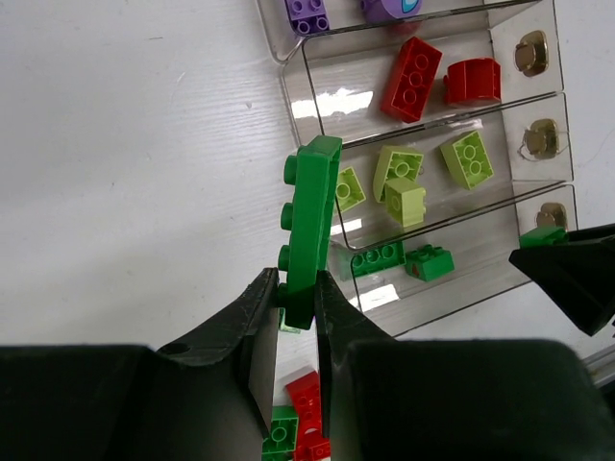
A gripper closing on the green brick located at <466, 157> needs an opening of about 3.8 cm.
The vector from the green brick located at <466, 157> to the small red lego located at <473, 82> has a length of 6.7 cm.
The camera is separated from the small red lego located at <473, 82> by 31.5 cm.
